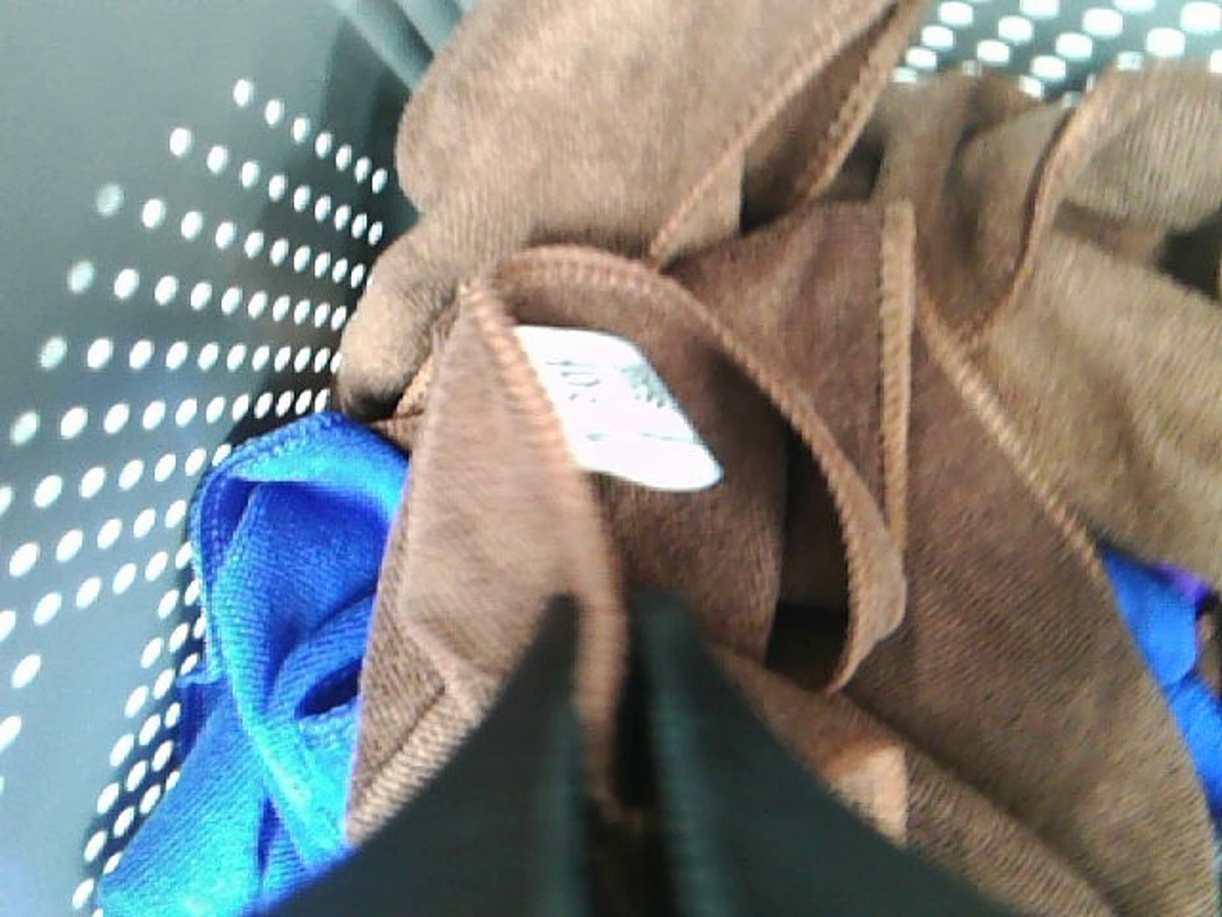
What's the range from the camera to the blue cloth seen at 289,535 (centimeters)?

~17.7 centimeters.

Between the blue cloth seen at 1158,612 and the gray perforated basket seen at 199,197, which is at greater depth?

The blue cloth.

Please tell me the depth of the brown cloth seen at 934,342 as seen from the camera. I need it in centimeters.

~17.8 centimeters.

